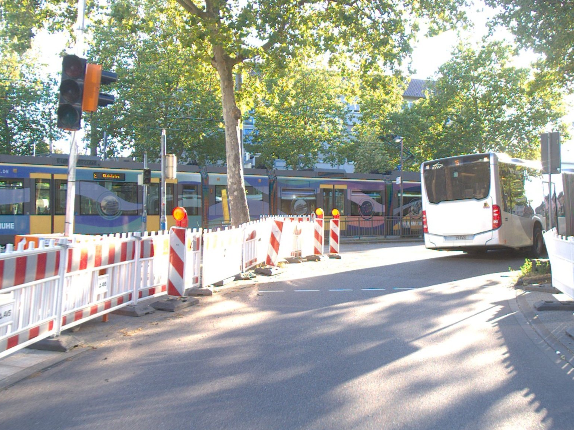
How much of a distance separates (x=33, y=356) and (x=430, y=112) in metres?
53.4

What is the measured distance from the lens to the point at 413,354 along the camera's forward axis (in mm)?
6583

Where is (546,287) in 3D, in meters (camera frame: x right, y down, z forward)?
(5.08, 1.35, 11.61)

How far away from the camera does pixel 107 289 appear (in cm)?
758

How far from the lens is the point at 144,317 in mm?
8624

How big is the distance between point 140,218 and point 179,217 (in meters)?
1.66

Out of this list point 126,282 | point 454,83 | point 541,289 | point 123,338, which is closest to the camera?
point 123,338

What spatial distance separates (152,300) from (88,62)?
154 inches

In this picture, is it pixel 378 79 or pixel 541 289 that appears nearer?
pixel 541 289

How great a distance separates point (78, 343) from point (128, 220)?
1783cm

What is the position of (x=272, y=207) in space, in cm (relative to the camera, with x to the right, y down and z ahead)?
(-68, -33, 2753)

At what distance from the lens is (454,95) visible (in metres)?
53.8

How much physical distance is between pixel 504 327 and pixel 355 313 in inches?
85.7

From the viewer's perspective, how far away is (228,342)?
7043mm

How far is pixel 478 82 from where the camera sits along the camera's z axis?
52207 mm

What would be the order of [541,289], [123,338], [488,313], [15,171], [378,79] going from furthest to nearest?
[15,171] → [378,79] → [541,289] → [488,313] → [123,338]

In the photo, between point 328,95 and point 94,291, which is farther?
point 328,95

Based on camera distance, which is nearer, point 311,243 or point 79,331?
point 79,331

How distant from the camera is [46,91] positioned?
184 ft

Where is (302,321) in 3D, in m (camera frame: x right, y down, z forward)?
(0.23, 1.42, 8.35)

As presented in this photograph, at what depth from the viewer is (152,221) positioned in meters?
24.4

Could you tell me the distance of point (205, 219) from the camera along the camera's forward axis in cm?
2585

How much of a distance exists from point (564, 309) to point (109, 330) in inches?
268
